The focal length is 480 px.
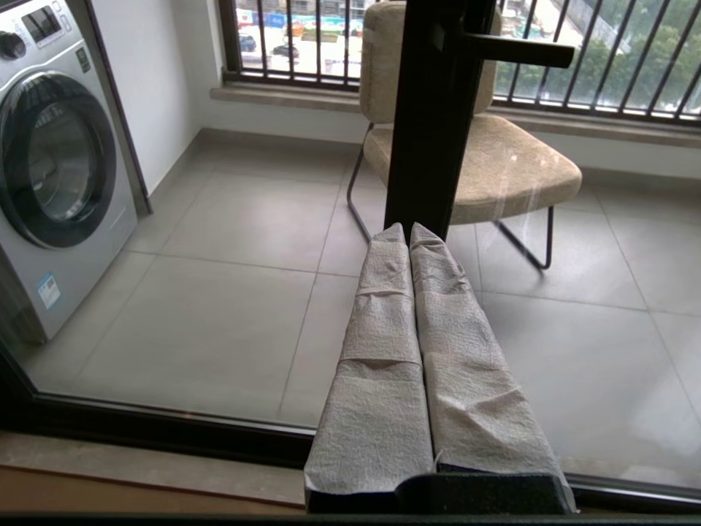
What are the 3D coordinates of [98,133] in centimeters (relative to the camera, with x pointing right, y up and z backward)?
(-74.7, 38.4, -144.5)

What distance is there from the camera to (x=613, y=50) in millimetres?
1815

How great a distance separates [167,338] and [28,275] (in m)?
0.395

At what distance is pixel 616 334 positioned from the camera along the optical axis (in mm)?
1475

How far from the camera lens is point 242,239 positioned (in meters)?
1.756

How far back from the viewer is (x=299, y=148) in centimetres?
215.3

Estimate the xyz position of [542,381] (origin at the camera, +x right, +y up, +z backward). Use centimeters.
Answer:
(56.2, -34.7, -135.3)

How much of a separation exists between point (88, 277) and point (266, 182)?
30.63 inches

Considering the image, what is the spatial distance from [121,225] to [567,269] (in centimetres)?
156.4

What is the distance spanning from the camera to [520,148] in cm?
151.3

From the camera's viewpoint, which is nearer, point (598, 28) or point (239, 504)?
point (239, 504)

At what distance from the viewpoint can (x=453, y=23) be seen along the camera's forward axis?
1.508ft

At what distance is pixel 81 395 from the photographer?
4.255ft

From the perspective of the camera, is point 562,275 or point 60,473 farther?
point 562,275

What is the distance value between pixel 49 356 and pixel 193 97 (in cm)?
123.2

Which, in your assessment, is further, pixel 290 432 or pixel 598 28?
pixel 598 28

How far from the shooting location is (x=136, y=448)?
1.158 metres
